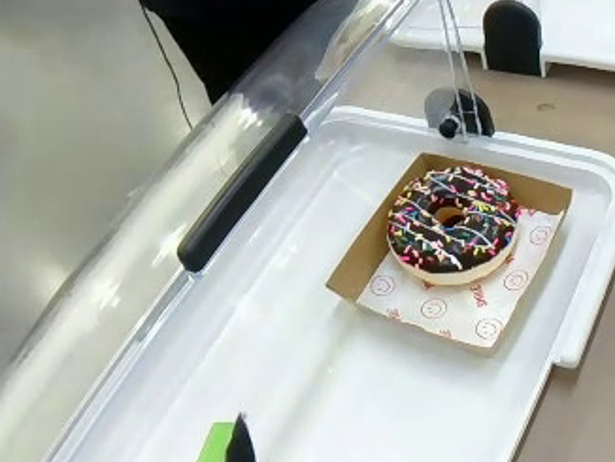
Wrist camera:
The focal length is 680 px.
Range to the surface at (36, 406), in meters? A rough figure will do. 0.30
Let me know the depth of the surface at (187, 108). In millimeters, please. 2307
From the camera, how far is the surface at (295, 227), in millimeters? 556
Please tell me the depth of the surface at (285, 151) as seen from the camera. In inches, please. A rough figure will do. 13
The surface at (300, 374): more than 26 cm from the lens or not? yes
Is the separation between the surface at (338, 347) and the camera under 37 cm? no
